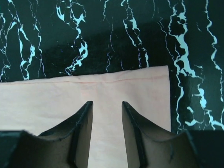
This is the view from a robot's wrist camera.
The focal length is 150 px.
The direct distance between the spot at x=83, y=31 and the hem at x=99, y=80 works out to 86mm.
In this image, the depth of the spot at x=135, y=86 is roughly 242mm.
Measured from the camera, the spot at x=65, y=59 is 268mm away.
